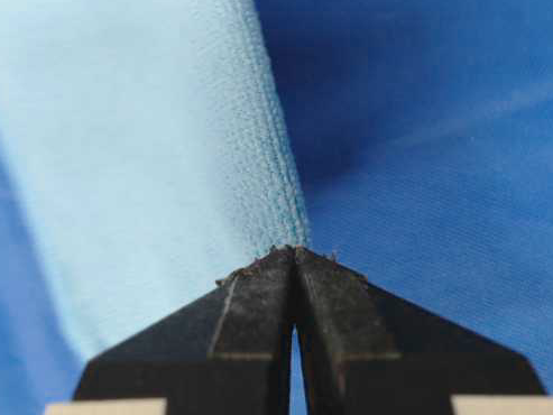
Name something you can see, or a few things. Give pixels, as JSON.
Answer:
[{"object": "towel", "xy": [134, 126]}]

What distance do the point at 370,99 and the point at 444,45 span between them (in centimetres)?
3.2

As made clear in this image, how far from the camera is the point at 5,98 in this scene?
0.867 feet

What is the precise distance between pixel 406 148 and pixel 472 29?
0.048 meters

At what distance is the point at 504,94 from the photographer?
0.260 meters

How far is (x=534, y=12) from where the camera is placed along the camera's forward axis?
26.0cm

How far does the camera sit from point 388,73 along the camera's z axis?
0.262 metres

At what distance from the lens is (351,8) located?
26.5 cm

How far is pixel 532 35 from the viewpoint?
0.853 ft

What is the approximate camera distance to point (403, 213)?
0.850 ft

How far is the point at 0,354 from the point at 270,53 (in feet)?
0.481

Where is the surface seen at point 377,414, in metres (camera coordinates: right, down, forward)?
(0.011, 0.022, 0.078)

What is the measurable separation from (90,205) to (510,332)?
0.154 m

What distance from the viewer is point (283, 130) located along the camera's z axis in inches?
10.35

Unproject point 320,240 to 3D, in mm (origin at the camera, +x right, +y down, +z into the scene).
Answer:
(16, 12, 260)
